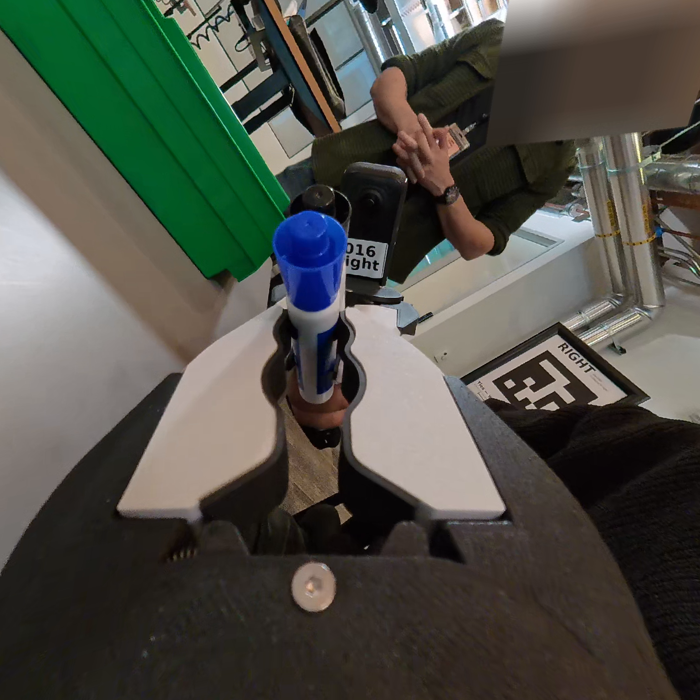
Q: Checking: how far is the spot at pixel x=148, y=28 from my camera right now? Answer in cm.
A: 25.2 cm
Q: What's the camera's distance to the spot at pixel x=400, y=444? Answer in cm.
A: 7.7 cm
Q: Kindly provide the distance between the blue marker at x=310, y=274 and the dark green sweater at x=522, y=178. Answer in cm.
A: 107.4 cm
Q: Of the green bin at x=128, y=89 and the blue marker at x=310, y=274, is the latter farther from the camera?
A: nope
